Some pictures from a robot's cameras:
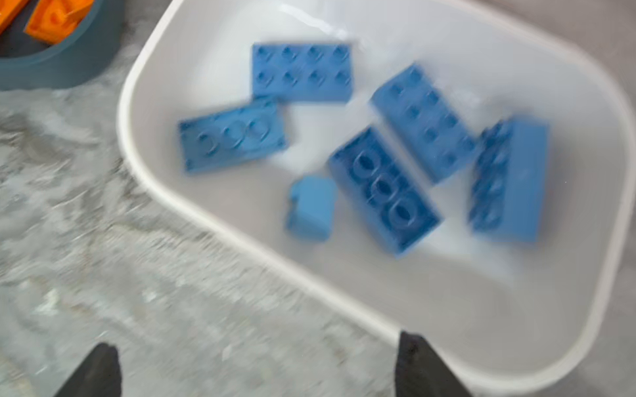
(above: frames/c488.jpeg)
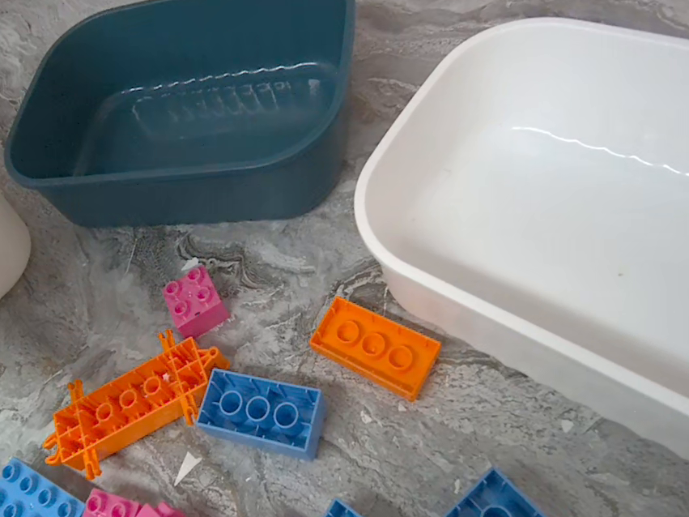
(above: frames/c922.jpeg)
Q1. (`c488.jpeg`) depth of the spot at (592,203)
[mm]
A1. 247mm

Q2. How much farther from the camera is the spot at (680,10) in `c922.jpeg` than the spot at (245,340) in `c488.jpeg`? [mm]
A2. 141mm

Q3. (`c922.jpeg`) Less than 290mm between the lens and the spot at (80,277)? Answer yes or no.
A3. no

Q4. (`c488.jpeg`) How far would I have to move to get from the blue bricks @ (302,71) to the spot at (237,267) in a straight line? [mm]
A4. 118mm

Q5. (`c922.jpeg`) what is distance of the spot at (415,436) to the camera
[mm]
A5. 283mm

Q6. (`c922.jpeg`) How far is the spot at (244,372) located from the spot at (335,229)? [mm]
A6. 106mm

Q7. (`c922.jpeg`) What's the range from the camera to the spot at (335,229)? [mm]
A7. 360mm

